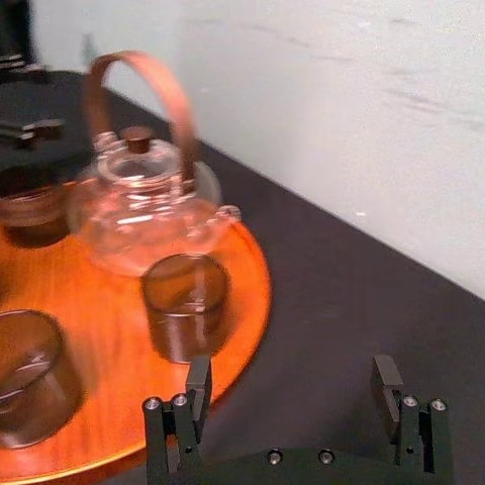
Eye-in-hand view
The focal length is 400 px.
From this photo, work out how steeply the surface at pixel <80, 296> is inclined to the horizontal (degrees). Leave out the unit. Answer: 0
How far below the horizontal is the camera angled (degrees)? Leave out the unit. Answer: 39
